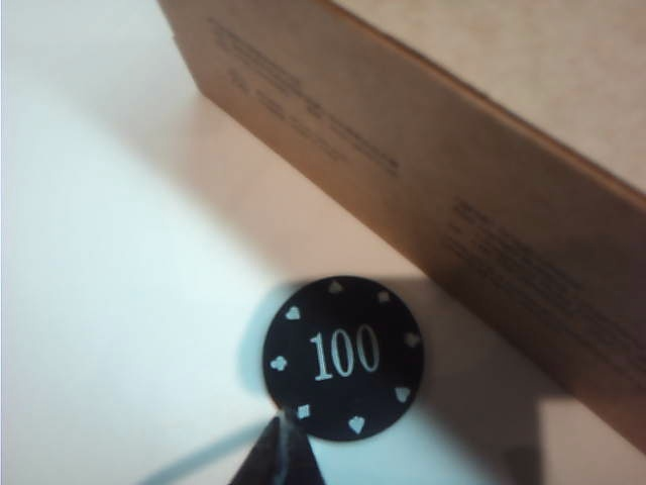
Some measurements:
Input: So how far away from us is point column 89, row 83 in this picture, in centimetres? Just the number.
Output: 15.1
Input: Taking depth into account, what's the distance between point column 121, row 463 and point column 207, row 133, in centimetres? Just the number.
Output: 9.0
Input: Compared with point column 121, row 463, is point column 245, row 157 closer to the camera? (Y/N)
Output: N
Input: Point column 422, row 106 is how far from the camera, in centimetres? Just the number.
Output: 6.4
